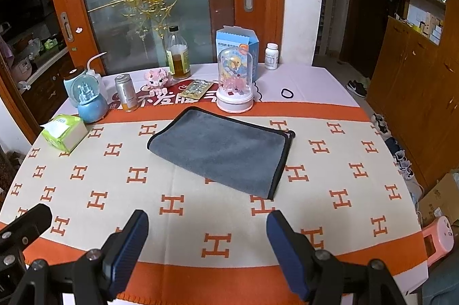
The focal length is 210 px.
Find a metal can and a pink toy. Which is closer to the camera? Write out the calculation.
Metal can: pixel (124, 83), depth ≈ 53.2 cm
Pink toy: pixel (158, 78), depth ≈ 61.2 cm
Depths: 53.2 < 61.2
Closer: metal can
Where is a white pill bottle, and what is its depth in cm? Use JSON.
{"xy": [271, 52], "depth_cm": 67.1}
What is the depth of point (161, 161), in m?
0.46
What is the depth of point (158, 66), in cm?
87.4
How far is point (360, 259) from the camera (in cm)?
27.2
